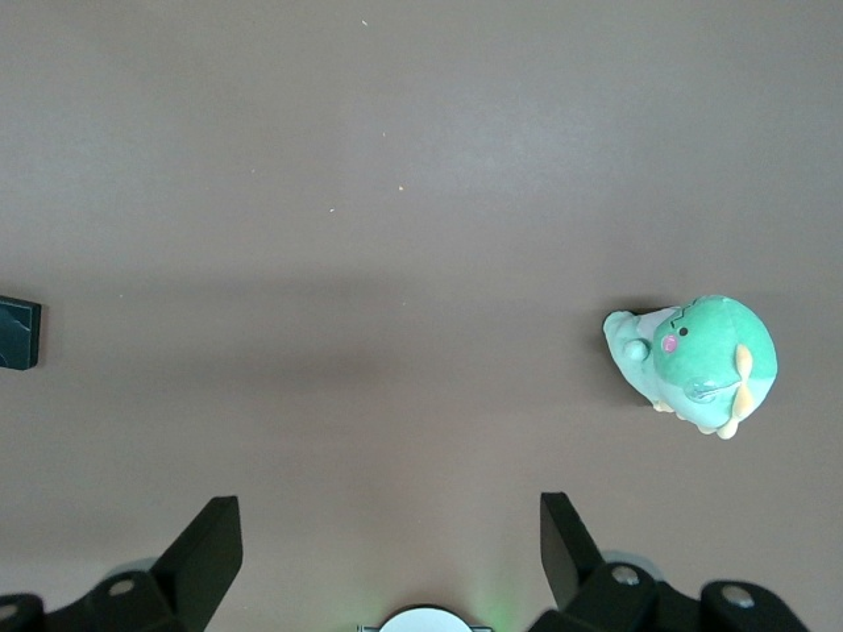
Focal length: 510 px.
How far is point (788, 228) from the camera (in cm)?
59.0
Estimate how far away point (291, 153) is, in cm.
57.1
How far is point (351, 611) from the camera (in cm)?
70.7
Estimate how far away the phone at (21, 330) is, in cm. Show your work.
Real size ≈ 8.6 cm
Endpoints: (21, 300), (21, 370)
Apparent size = 370 - 300 = 70 px
Distance = focal length × real size / apparent size = 510 × 8.6 / 70 = 62.7 cm
